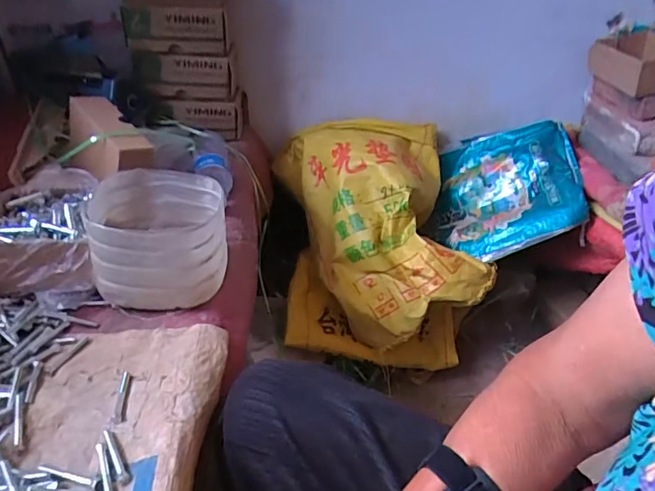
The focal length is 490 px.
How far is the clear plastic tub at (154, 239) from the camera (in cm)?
61.1
